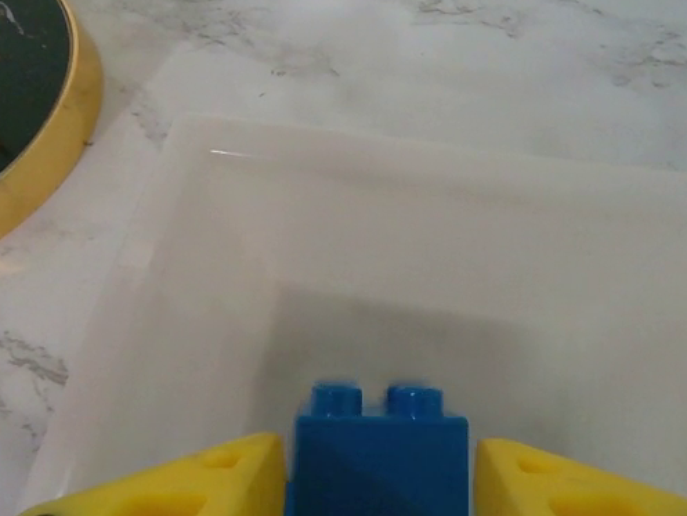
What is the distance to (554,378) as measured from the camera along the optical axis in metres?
0.164

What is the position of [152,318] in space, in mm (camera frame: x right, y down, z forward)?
(-37, 12, 109)

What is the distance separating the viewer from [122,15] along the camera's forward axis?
253mm

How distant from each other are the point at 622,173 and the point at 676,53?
0.494 feet

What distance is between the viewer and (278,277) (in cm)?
18.7

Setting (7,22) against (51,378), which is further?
(7,22)

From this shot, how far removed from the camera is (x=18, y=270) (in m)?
0.202

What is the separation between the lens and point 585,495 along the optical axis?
6.9 centimetres

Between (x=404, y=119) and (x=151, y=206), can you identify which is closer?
(x=151, y=206)

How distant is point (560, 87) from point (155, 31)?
6.99 inches

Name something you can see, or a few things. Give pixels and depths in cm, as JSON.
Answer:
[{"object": "blue lego", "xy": [380, 500], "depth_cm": 8.4}]

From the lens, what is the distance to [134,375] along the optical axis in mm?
106

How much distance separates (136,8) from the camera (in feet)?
0.833

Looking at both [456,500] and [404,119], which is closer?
[456,500]

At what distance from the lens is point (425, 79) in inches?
8.68

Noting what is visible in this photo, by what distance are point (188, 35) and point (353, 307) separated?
149mm

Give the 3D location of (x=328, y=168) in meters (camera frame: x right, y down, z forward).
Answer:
(-0.003, -0.019, 0.115)
